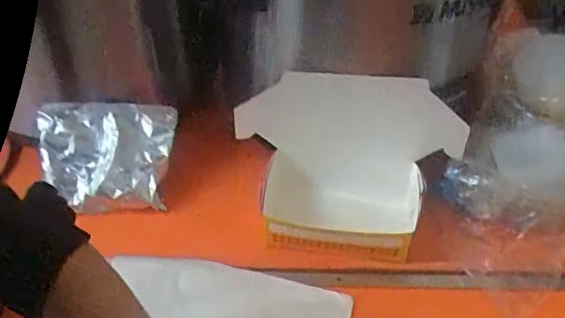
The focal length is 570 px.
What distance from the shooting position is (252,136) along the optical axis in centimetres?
72.5

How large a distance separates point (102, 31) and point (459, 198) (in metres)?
0.50

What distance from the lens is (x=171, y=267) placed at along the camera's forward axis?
0.65 metres

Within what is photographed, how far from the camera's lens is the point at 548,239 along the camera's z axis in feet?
2.21

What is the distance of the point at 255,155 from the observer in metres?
0.74

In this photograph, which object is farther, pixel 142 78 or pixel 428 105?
pixel 142 78

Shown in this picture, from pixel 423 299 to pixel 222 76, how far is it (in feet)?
1.22

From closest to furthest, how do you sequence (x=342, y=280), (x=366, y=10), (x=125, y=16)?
(x=366, y=10)
(x=342, y=280)
(x=125, y=16)

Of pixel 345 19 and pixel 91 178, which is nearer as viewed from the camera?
pixel 345 19

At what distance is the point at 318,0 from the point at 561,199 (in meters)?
0.35

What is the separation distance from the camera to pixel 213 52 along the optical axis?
0.72m

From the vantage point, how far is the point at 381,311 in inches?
26.24

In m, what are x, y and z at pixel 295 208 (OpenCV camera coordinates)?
(0.017, 0.065, 0.762)

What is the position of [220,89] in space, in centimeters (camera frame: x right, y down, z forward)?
(-8.2, -9.2, 76.4)

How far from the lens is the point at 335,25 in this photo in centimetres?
63.8

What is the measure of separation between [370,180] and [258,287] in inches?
7.56

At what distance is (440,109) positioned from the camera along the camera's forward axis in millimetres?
663

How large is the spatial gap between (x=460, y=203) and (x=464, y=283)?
0.306ft

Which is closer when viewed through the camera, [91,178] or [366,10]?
[366,10]

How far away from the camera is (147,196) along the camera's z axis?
71.7 centimetres

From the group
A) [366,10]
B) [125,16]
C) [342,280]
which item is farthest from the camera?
[125,16]

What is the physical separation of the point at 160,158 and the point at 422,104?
1.085ft

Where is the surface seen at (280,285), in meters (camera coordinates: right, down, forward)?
(-0.002, 0.141, 0.642)
